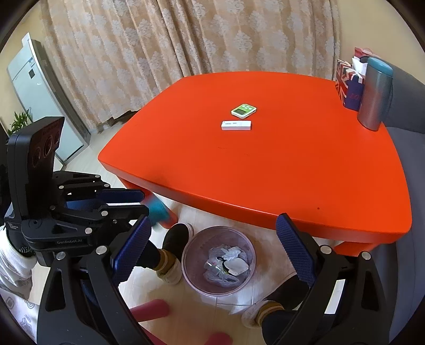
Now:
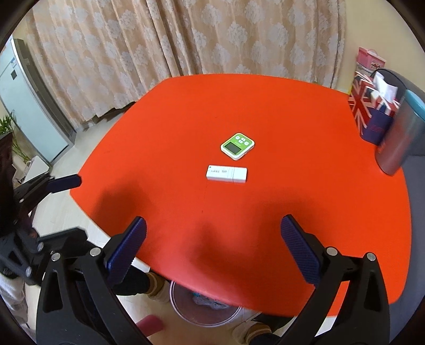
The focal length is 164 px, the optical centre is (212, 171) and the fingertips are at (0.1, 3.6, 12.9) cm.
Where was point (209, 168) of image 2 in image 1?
[223, 122]
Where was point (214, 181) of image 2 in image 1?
[227, 130]
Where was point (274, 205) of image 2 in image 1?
[275, 146]
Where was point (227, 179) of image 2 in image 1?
[237, 127]
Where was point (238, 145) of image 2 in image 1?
[244, 109]
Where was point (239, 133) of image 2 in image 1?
[245, 103]
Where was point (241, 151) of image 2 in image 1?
[246, 112]
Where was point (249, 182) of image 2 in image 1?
[253, 130]
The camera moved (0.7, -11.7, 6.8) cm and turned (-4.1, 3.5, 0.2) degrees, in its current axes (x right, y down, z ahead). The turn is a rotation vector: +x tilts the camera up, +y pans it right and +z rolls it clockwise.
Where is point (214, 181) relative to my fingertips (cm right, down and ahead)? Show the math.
In image 1: (227, 130)
Lens distortion: small
Without the rotation = (227, 130) rotated by (4.1, -3.5, -0.2) degrees = (217, 117)
Disparity in y = 117 - 181 = -64 px
Pixels from centre = 117 - 171 = -54 px
Depth = (focal length * move down - pixels from centre * move ahead) / disparity = (164 * (-11.7) - (-54) * 6.8) / (-64) = (-1918.8 - (-367.2)) / (-64) = -1551.6 / (-64) = 24.2 cm
Right of the camera = (x - centre x) * depth / focal length = (214 - 212) * 24.2 / 164 = 0.3 cm
Down from the camera = (y - centre y) * depth / focal length = (181 - 171) * 24.2 / 164 = 1.5 cm
From the fingertips = (right, down, depth) - fingertips = (0.3, 1.5, 24.2) - (0.1, 3.6, 12.9) = (0.2, -2.1, 11.3) cm
Would the fingertips close on that exact spot? no
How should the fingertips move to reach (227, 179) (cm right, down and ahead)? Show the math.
In image 1: (237, 127)
Lens distortion: small
Without the rotation = (237, 127) rotated by (4.1, -3.5, -0.2) degrees = (227, 114)
Disparity in y = 114 - 179 = -65 px
Pixels from centre = 114 - 171 = -57 px
Depth = (focal length * move down - pixels from centre * move ahead) / disparity = (164 * (-11.7) - (-57) * 6.8) / (-65) = (-1918.8 - (-387.6)) / (-65) = -1531.2 / (-65) = 23.6 cm
Right of the camera = (x - centre x) * depth / focal length = (227 - 212) * 23.6 / 164 = 2.2 cm
Down from the camera = (y - centre y) * depth / focal length = (179 - 171) * 23.6 / 164 = 1.2 cm
From the fingertips = (right, down, depth) - fingertips = (2.2, 1.2, 23.6) - (0.1, 3.6, 12.9) = (2.1, -2.4, 10.7) cm
Would the fingertips close on that exact spot? no
